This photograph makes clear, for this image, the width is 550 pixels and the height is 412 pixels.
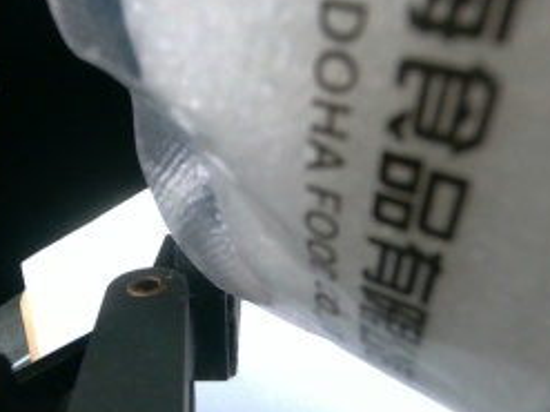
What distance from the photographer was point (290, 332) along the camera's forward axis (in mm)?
260

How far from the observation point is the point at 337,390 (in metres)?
0.23

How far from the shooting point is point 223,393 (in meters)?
0.25

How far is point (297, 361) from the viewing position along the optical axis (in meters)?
0.25

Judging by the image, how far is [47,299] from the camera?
0.33 m

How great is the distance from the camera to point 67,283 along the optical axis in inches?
13.23

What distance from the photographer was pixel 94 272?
1.101ft

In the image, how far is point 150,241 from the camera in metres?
0.34
